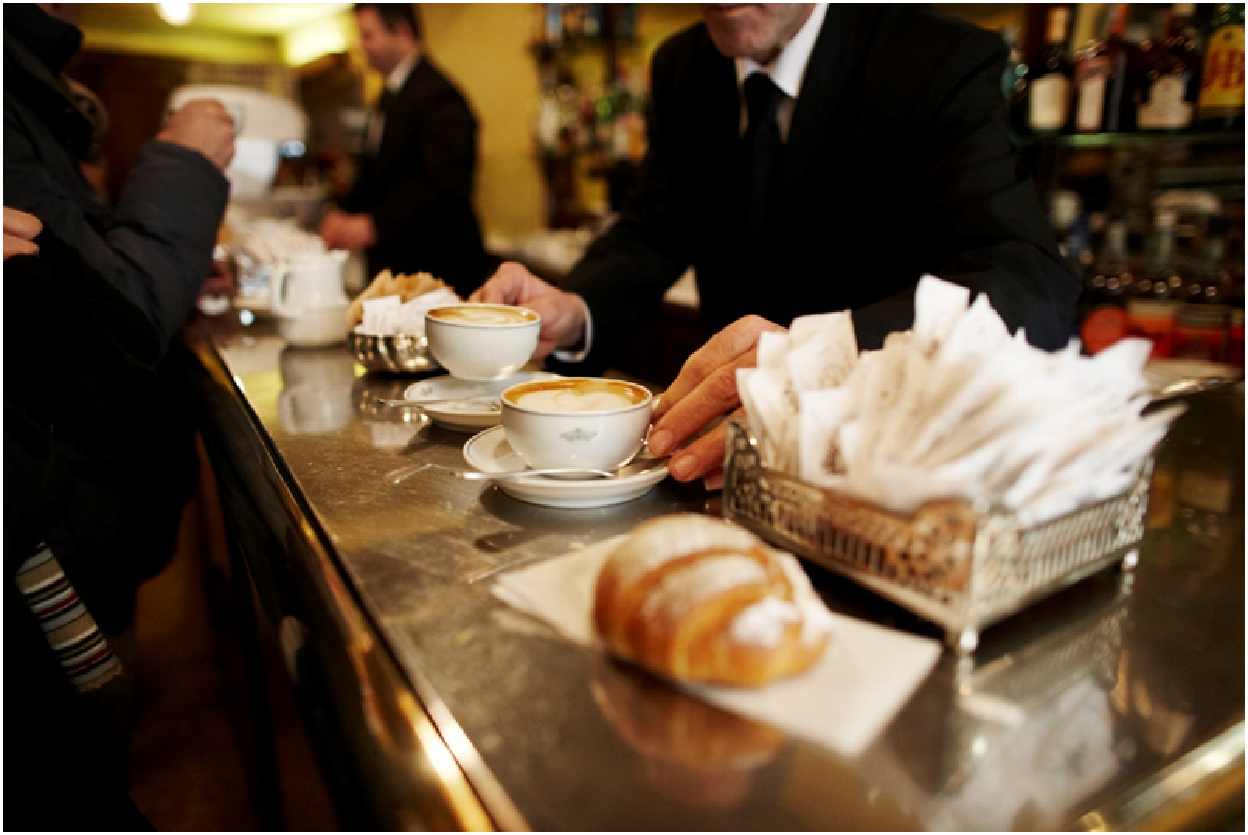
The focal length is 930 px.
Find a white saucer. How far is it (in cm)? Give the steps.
Position in the image: (554, 489)
Opposite edges: (464, 458), (644, 494)
Span in pixels = sqrt((644 - 464)^2 + (494 - 458)^2) = 184 px
Actual span: about 12.5 cm
Depth = focal length * actual span / span in pixels = 930 * 12.5 / 184 = 63.2 cm
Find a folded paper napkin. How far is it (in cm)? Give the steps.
Position in the image: (784, 703)
Opposite edges: (495, 582), (902, 703)
Span in pixels = sqrt((902 - 495)^2 + (703 - 582)^2) = 425 px
Actual span: about 19.9 cm
Depth = focal length * actual span / span in pixels = 930 * 19.9 / 425 = 43.5 cm
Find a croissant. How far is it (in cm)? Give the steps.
Position in the image: (708, 604)
Opposite edges: (599, 576), (829, 632)
Span in pixels = sqrt((829 - 599)^2 + (632 - 576)^2) = 237 px
Actual span: about 11.0 cm
Depth = focal length * actual span / span in pixels = 930 * 11.0 / 237 = 43.2 cm
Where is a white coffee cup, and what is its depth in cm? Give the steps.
Position in the image: (576, 421)
Opposite edges: (503, 422), (649, 421)
Span in pixels = sqrt((649 - 503)^2 + (422 - 421)^2) = 146 px
Actual span: about 9.9 cm
Depth = focal length * actual span / span in pixels = 930 * 9.9 / 146 = 63.1 cm
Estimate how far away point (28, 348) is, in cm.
78.0
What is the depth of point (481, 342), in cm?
83.4
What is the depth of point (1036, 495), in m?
0.474
